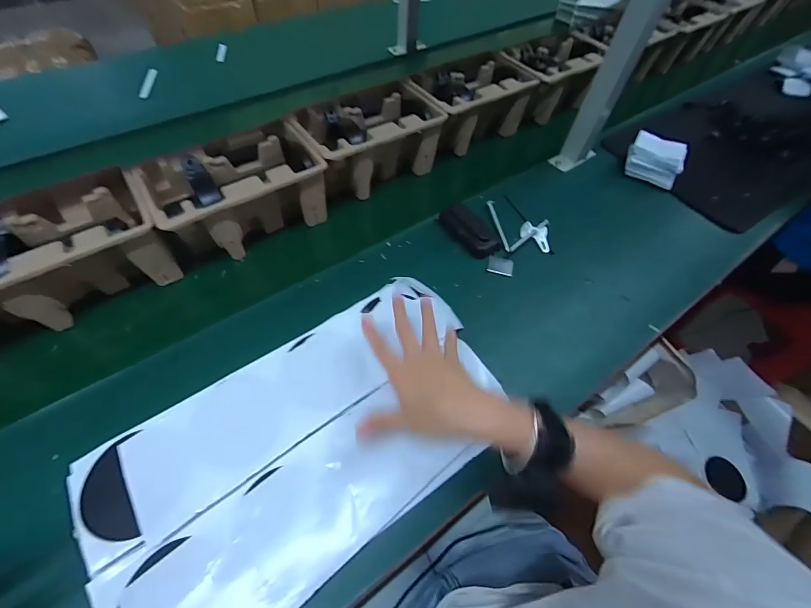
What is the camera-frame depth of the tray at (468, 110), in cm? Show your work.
Edges: (445, 125), (538, 85)
Physical span across the line of sight ≈ 19.9 cm
Span in pixels = √((538 - 445)² + (125 - 85)²) = 101 px
Focal length ≈ 350 px
Depth = focal length · physical span / span in pixels = 350 · 19.9 / 101 = 69.0 cm
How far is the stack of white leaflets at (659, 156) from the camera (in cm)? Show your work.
Edges: (627, 152), (683, 170)
Physical span across the line of sight ≈ 11.1 cm
Span in pixels = √((683 - 627)² + (170 - 152)²) = 59 px
Depth = focal length · physical span / span in pixels = 350 · 11.1 / 59 = 65.8 cm
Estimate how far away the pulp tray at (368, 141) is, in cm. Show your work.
Edges: (324, 159), (442, 109)
Physical span across the line of sight ≈ 22.2 cm
Span in pixels = √((442 - 324)² + (159 - 109)²) = 128 px
Depth = focal length · physical span / span in pixels = 350 · 22.2 / 128 = 60.7 cm
